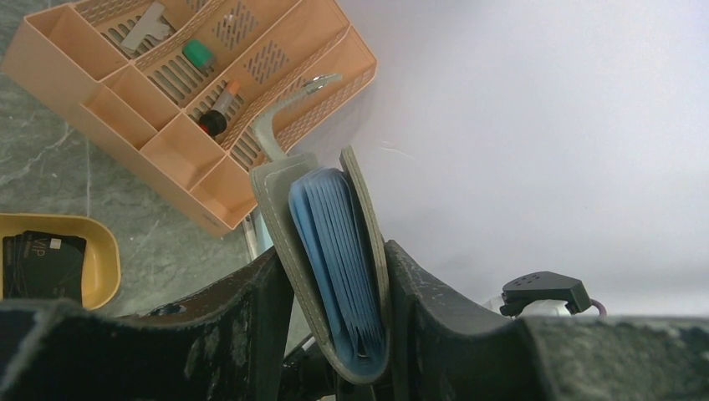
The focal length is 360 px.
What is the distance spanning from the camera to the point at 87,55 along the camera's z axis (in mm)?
438

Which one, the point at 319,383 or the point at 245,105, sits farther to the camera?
the point at 245,105

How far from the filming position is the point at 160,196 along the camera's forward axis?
19.97 inches

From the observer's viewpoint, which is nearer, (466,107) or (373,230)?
(373,230)

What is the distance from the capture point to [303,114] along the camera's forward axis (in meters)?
0.708

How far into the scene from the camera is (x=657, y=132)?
0.548 metres

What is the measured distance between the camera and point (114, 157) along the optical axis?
0.474m

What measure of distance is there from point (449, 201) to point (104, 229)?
56.3 centimetres

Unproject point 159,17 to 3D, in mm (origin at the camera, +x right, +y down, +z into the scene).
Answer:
(-338, -322, 622)

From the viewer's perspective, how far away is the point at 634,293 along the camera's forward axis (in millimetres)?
602

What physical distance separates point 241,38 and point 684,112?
2.410ft

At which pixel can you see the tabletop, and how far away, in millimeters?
(168, 243), 489 millimeters

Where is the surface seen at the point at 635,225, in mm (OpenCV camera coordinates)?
(461, 36, 583)

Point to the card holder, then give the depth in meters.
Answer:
[326,217], 0.107 meters

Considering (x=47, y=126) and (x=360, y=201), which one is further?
(x=47, y=126)

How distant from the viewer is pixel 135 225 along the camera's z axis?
463mm

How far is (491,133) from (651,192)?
263 millimetres

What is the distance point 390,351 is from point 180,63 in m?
0.681

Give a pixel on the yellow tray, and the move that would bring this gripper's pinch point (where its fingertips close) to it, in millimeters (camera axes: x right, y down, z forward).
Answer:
(107, 259), offset (-268, 46, 249)

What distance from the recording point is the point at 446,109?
0.682 meters
